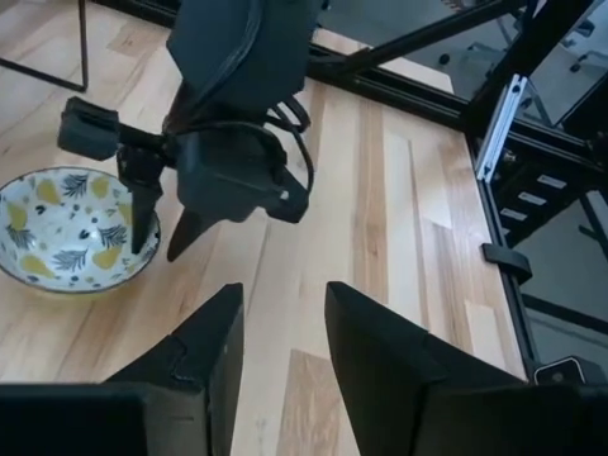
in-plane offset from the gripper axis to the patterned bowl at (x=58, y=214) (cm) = 16.7 to the left, then 4.5 down
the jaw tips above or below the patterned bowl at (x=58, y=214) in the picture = below
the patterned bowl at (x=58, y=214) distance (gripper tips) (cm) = 27.9
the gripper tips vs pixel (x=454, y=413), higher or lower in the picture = higher
